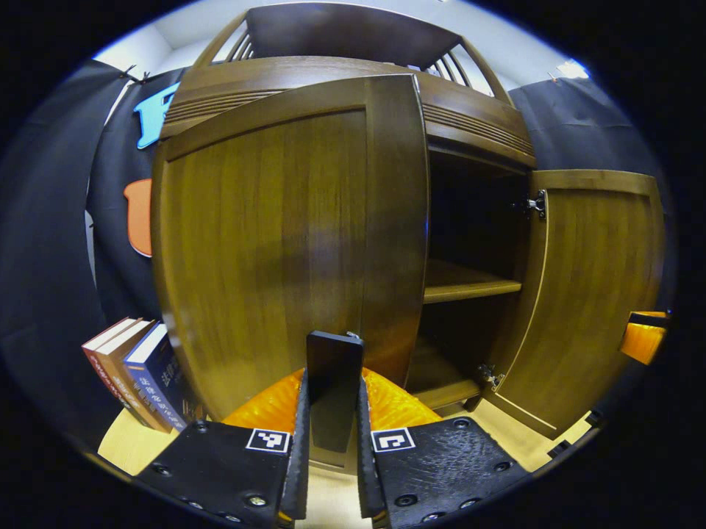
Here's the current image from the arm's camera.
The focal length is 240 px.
Operator: Does the spot at <270, 192> lie beyond 10 in of the camera? Return a boolean.
Robot: false
Operator: Any idea how far the brown wooden shoe cabinet at <471, 125> is from the spot at <480, 403>? Roughly is fine.
Robot: ~24 in
Operator: Which of the two, the spot at <371, 172> or the brown wooden shoe cabinet at <471, 125>, is further from the camera?
Robot: Looks like the brown wooden shoe cabinet at <471, 125>.
